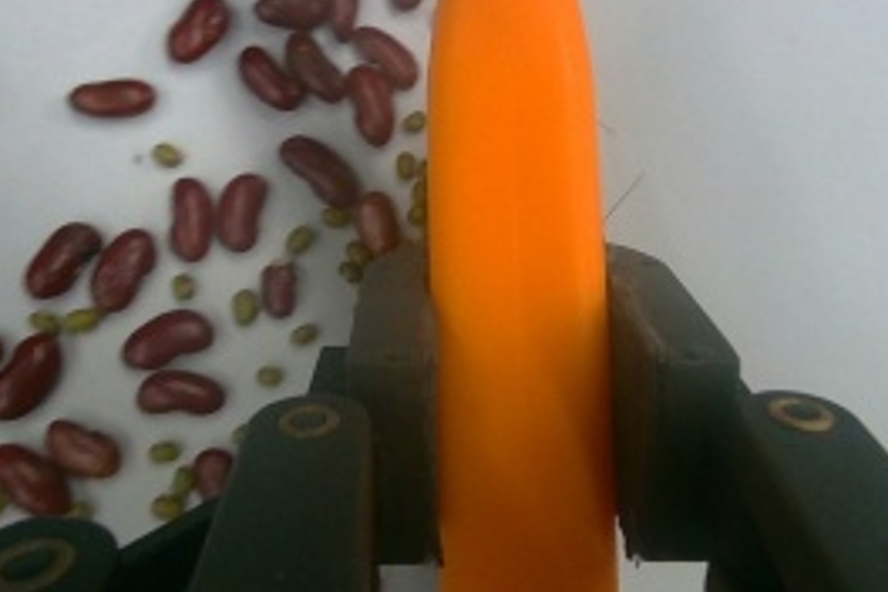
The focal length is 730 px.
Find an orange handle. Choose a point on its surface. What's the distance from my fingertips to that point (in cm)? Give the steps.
Where the fingertips would meet: pixel (514, 358), depth ≈ 11.2 cm
Orange handle: pixel (512, 223), depth ≈ 7.7 cm
Forward = object depth − fingertip depth = 7.7 − 11.2 = -3.5 cm
Right of the fingertips ≈ -0.3 cm
Down from the fingertips ≈ -1.6 cm
Total distance = √(forward² + right² + down²) = √((-3.5)² + (-0.3)² + (-1.6)²) = 3.9 cm
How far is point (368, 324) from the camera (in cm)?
8.1
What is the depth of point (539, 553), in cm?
8.1
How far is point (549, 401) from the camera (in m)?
0.080
